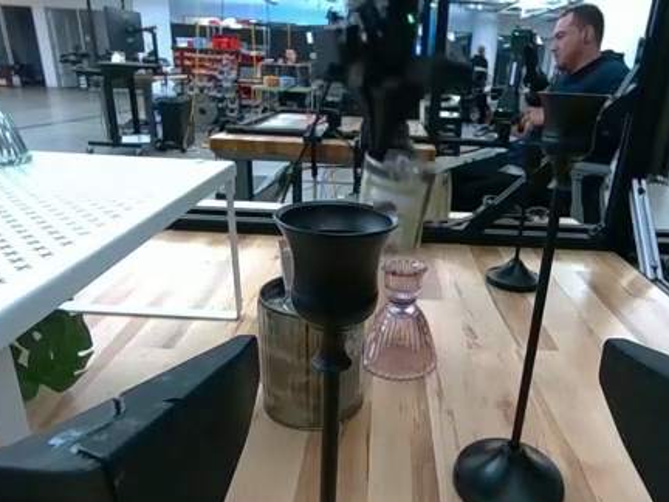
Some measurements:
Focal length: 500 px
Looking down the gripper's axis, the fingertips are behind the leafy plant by 18.8 centimeters.
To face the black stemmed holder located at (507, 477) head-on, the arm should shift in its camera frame down.
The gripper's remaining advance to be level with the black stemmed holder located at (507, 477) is 14.7 centimeters.
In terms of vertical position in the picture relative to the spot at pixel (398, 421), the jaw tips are further up.
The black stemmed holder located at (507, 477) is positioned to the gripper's right.
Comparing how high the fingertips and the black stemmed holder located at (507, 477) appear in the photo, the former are higher.
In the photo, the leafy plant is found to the left of the gripper.
